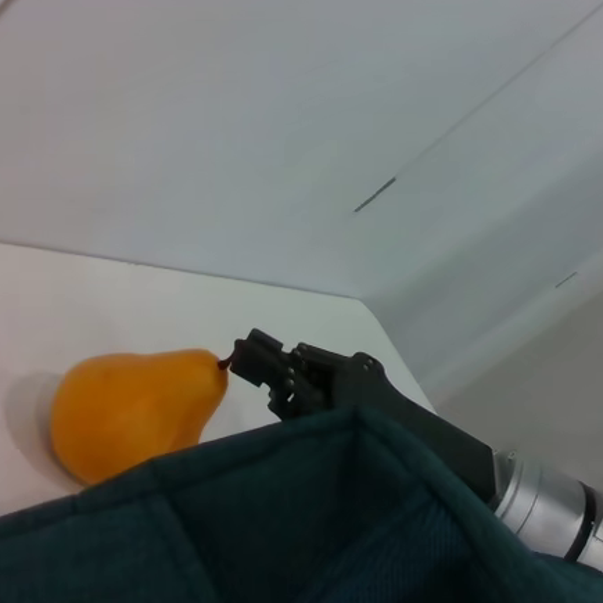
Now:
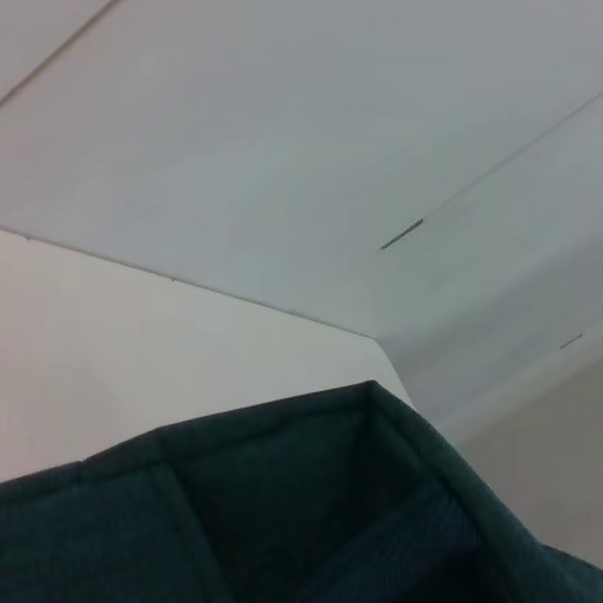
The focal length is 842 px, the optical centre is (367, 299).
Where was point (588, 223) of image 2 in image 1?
[569, 164]
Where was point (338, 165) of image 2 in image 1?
[297, 131]
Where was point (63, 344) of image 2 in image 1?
[16, 347]
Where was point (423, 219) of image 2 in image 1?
[395, 177]
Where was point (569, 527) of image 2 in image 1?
[571, 463]
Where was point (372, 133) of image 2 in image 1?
[328, 95]
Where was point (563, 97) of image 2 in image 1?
[530, 39]
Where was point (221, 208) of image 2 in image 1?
[175, 187]
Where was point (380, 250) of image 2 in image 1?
[353, 212]
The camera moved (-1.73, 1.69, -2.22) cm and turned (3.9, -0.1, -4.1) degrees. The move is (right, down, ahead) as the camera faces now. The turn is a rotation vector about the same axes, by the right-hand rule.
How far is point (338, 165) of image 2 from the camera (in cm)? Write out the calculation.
Match in image 1: (297, 131)
Lens distortion: small
Without the rotation = (297, 131) rotated by (-3.9, 0.1, 4.1) degrees = (309, 185)
Parallax in x = 309 − 338 = -29 px
Pixels from centre = 309 − 367 = -58 px
Depth = (focal length × move right − pixels from centre × move ahead) ÷ parallax = (842 × (-1.73) − (-58) × (-2.22)) ÷ (-29) = (-1456.66 − 128.76) ÷ (-29) = -1585.42 ÷ (-29) = 54.7 cm
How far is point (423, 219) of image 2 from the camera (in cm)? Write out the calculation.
Match in image 1: (395, 177)
Lens distortion: small
Without the rotation = (395, 177) rotated by (-3.9, 0.1, 4.1) degrees = (403, 237)
Parallax in x = 403 − 423 = -20 px
Pixels from centre = 403 − 367 = 36 px
Depth = (focal length × move right − pixels from centre × move ahead) ÷ parallax = (842 × (-1.73) − 36 × (-2.22)) ÷ (-20) = (-1456.66 − (-79.92)) ÷ (-20) = -1376.74 ÷ (-20) = 68.8 cm
